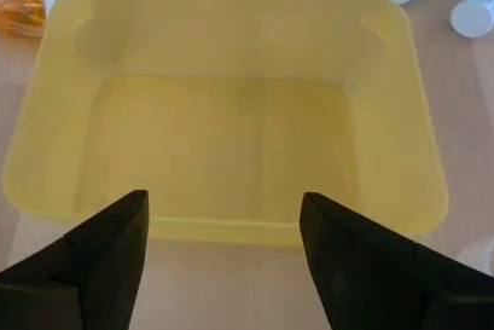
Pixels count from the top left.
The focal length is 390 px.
To drag the white cap at (475,15) away from the centre of the photo, which way should it be pulled, right or left?
Answer: right
One statement says the white cap at (475,15) is right of the image centre; another says it is left. Which should be rejected, the second or the first?
Answer: the second
